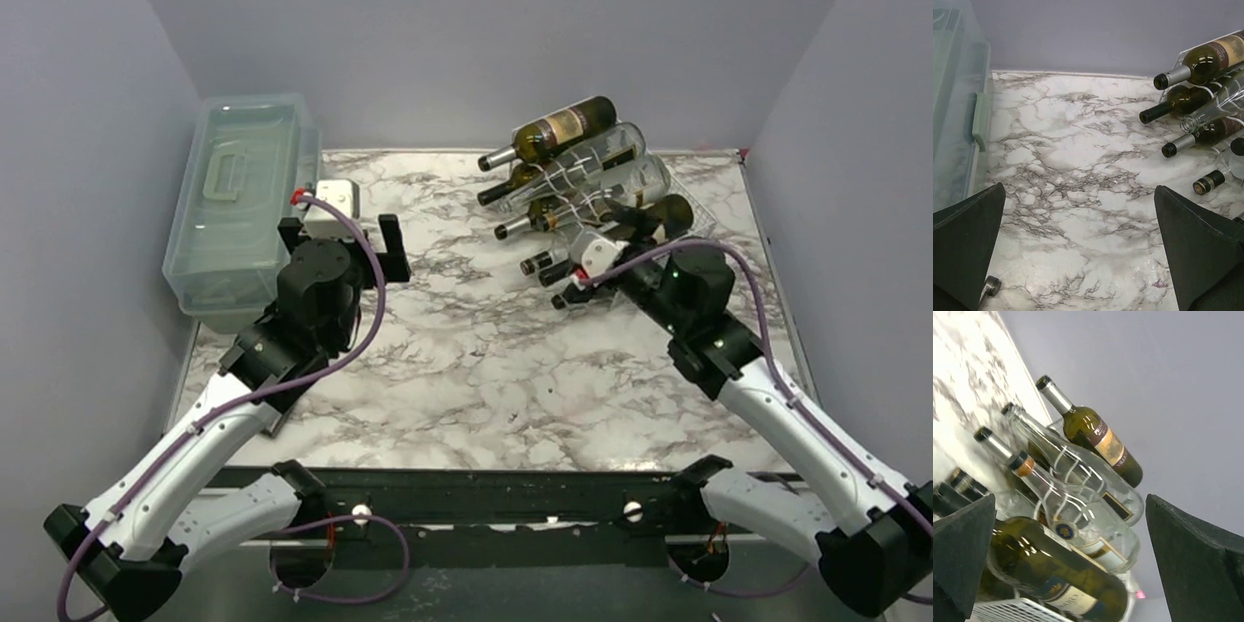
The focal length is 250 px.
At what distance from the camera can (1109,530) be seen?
38.5 cm

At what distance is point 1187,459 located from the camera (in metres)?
0.563

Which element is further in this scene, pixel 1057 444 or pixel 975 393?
pixel 975 393

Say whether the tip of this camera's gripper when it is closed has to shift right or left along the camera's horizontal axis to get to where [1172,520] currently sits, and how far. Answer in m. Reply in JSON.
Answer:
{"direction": "right", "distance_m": 0.046}

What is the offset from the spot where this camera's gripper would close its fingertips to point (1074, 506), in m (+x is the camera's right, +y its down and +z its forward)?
(-0.009, 0.036, 0.205)

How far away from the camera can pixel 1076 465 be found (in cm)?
41.1

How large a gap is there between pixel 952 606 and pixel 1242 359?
21.76 inches

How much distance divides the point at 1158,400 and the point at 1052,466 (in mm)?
286

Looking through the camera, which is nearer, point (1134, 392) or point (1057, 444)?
point (1057, 444)

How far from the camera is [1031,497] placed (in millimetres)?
437

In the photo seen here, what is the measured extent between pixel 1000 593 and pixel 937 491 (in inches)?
6.31

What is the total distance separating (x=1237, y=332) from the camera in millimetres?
454

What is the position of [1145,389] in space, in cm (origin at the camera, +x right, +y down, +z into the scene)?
(12.3, -16.7, 55.2)

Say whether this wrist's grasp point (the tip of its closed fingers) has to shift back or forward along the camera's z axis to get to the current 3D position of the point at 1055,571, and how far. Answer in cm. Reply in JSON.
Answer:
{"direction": "forward", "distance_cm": 12.7}

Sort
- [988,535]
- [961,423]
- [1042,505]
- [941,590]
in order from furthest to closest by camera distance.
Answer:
[961,423]
[1042,505]
[988,535]
[941,590]

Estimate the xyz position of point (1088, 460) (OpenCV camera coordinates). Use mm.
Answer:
(-1, -10, 422)

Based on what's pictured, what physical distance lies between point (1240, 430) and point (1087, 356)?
36.0cm

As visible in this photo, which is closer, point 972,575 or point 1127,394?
point 972,575

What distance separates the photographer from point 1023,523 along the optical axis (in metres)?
0.282

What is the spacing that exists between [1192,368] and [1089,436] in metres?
0.248

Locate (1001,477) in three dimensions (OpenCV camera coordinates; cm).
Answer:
(-16.4, 2.1, 47.3)

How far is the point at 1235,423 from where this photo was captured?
0.501 metres

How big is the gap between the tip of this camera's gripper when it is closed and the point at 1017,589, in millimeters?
182

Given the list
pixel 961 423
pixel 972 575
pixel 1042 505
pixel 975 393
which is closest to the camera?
pixel 972 575

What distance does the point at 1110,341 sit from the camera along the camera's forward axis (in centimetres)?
55.0

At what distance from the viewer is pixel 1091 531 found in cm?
35.6

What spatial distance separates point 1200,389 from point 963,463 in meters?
0.466
